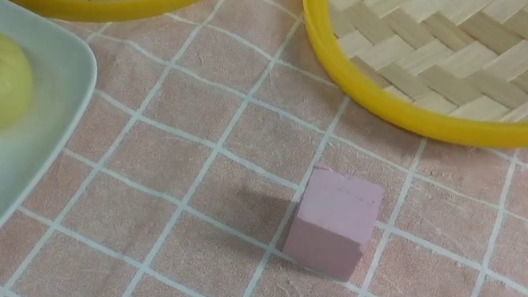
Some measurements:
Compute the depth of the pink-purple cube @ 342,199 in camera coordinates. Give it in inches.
13.1 in

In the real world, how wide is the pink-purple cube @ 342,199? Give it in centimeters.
3.5 cm

